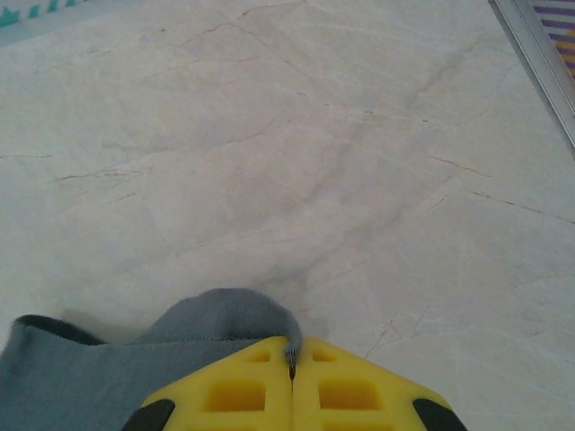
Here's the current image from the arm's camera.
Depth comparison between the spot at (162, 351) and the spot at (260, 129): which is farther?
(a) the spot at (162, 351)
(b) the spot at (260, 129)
(b)
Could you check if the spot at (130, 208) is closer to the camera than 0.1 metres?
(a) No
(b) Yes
(a)
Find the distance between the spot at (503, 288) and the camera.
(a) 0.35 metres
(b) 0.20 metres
(b)
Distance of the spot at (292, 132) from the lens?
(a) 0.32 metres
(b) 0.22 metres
(b)
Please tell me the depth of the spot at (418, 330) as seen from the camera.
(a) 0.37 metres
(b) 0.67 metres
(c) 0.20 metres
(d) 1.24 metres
(c)
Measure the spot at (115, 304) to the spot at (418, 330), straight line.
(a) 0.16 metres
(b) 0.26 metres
(a)
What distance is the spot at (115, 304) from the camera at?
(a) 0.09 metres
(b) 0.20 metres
(b)
